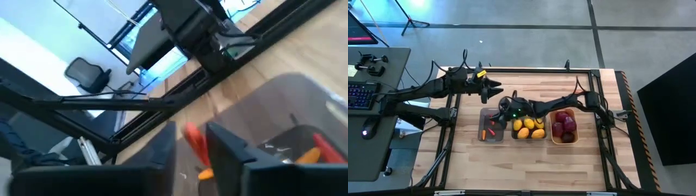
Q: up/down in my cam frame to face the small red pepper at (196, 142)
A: down
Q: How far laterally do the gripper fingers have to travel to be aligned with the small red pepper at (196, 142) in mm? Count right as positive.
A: 2
